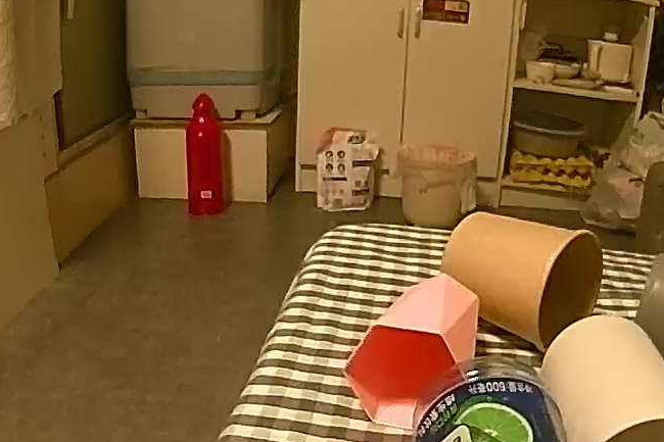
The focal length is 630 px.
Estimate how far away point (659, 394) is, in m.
0.264
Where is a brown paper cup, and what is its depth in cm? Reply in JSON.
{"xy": [535, 279], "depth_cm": 37.9}
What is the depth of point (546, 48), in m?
2.070
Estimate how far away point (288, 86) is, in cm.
214.6
